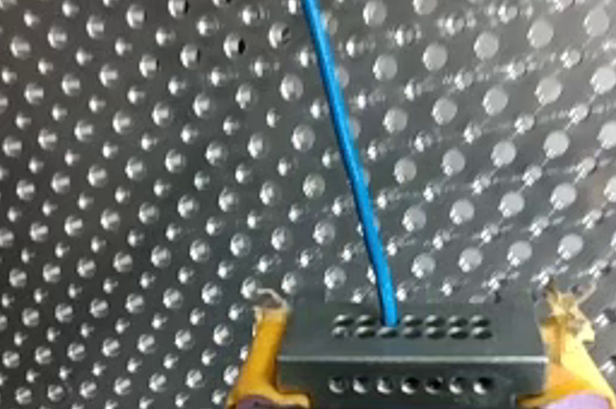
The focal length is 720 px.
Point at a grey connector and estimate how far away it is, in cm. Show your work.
Position in the image: (407, 369)
Endpoints: (275, 361), (542, 347)
Apparent size = sqrt((542 - 275)^2 + (361 - 347)^2) = 267 px
Real size: about 4.3 cm
Distance from the camera = focal length * real size / apparent size = 720 * 4.3 / 267 = 11.6 cm
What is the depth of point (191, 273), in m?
0.329
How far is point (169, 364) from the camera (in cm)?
34.4
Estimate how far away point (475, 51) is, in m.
0.271
